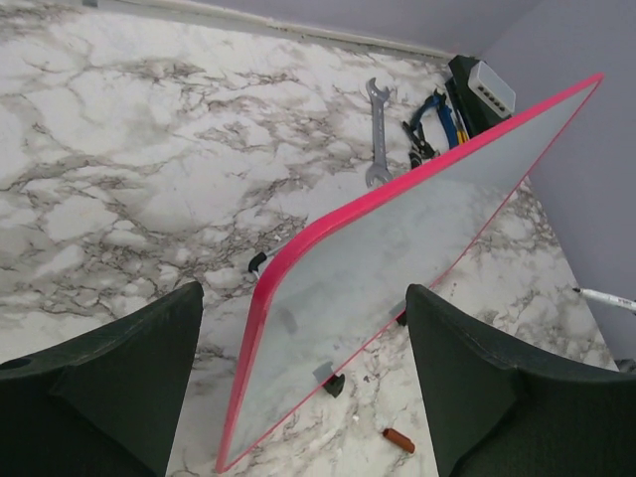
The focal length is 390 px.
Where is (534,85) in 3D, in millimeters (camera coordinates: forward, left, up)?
(836, -462, 341)

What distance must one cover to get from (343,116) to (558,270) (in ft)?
1.77

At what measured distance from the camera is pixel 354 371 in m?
0.45

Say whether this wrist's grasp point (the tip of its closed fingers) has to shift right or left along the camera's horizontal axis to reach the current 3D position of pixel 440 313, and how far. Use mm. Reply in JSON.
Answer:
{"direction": "right", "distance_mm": 40}

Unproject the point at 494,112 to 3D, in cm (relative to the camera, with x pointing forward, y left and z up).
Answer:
(74.9, -33.5, 25.3)

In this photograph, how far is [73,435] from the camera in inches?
2.82

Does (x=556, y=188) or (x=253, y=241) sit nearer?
(x=253, y=241)

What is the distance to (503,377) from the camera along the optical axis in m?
0.07

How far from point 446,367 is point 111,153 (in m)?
0.40

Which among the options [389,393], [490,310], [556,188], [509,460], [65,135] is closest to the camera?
[509,460]

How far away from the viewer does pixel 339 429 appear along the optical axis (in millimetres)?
420

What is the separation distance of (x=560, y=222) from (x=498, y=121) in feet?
0.90

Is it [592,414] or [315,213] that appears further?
[315,213]

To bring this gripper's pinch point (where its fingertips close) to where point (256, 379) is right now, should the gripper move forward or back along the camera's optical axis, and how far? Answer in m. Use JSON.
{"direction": "forward", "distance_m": 0.047}

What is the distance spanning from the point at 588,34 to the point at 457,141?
344 millimetres

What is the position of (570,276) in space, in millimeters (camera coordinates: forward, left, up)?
(793, -513, -69)

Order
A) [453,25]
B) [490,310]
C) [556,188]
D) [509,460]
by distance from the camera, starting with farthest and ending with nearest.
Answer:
1. [556,188]
2. [453,25]
3. [490,310]
4. [509,460]

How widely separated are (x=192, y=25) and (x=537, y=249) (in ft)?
2.33

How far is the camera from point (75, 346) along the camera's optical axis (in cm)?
8.7

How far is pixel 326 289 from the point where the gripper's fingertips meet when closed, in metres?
0.03

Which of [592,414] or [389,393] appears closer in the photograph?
[592,414]

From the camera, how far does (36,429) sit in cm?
6.3

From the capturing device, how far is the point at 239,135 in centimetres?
48.2

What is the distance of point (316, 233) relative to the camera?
0.418ft

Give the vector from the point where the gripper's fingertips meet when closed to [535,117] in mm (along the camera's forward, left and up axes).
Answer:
(104, -147, 101)

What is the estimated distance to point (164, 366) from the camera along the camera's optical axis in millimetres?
112

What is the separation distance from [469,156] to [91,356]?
7.23 inches
